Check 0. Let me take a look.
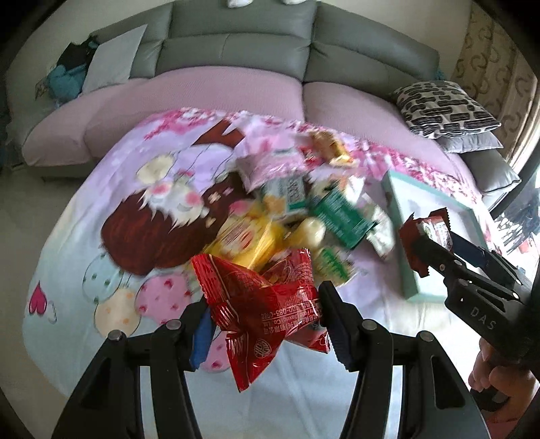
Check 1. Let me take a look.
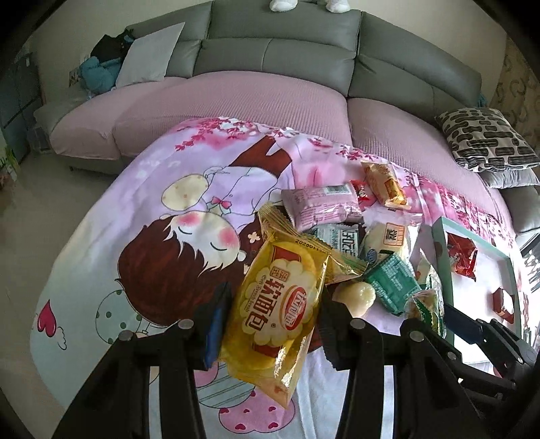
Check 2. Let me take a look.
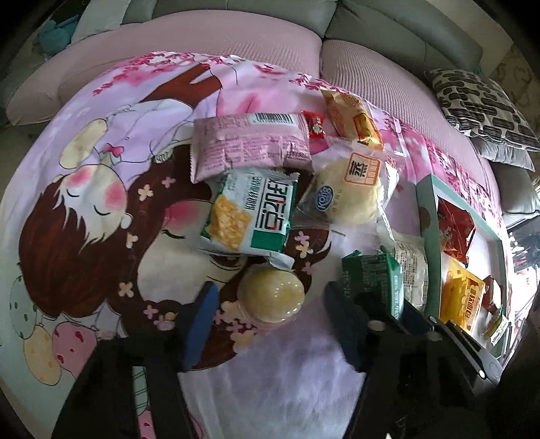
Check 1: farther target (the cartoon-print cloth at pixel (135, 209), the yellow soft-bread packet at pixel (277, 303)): The cartoon-print cloth.
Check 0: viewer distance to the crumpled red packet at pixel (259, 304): 0.086 m.
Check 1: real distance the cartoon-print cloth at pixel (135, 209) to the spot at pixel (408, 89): 1.072 m.
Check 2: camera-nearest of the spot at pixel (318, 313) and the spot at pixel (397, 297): The spot at pixel (397, 297).
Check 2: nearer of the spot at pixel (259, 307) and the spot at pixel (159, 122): The spot at pixel (259, 307).
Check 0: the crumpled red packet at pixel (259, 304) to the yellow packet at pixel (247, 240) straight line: 0.109 m.
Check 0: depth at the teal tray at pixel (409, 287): 0.209 m.
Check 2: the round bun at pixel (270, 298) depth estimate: 0.113 m.
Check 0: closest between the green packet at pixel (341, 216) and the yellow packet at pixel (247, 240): The yellow packet.
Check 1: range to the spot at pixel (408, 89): 0.599 m.
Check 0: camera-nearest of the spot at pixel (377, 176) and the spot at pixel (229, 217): The spot at pixel (229, 217).
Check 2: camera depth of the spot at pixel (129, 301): 0.114 m.
